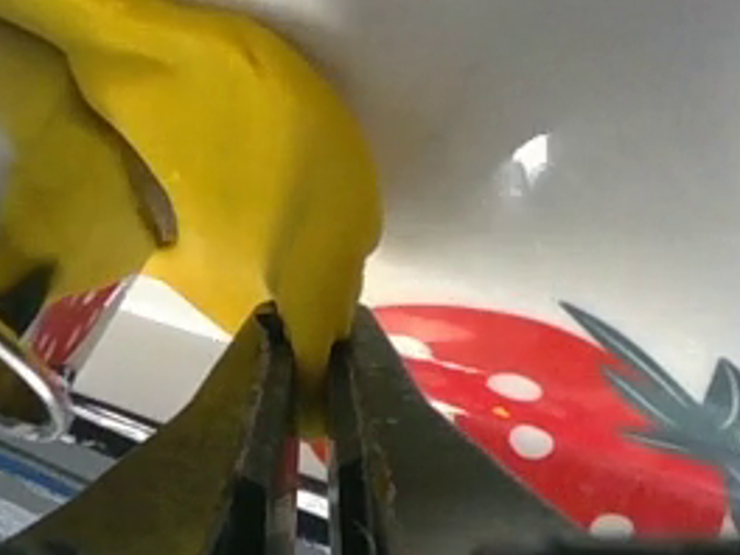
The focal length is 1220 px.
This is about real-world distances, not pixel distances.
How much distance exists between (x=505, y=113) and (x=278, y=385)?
0.117ft

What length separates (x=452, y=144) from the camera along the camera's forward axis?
131 mm

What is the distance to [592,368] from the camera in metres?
0.162

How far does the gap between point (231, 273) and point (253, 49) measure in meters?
0.045

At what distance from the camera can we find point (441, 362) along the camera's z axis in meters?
0.180

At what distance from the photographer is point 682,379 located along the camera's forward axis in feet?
0.502

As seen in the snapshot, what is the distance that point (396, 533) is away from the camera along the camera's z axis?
7.9 centimetres

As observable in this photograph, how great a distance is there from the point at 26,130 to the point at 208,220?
0.025 m

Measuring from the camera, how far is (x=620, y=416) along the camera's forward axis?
171 mm

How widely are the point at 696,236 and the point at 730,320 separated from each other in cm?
1.6

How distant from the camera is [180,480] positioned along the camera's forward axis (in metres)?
0.090

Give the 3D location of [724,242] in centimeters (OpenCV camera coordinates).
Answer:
(3.6, -0.4, 12.6)

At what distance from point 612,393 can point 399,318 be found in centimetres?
3.1

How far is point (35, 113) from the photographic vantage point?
0.475ft

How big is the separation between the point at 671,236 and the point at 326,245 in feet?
0.123

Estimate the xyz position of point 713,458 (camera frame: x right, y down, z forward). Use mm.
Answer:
(46, 24, 169)

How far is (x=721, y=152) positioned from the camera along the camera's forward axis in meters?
0.113

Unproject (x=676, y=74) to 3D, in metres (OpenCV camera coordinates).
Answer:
(0.027, -0.018, 0.107)
